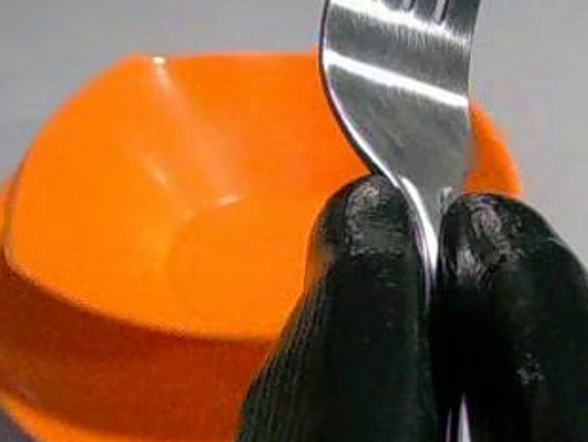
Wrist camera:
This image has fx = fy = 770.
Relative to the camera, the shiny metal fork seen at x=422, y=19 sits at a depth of 12 centimetres.
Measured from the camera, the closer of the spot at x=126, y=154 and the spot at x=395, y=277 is the spot at x=395, y=277.
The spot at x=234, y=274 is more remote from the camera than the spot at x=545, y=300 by 23 centimetres.
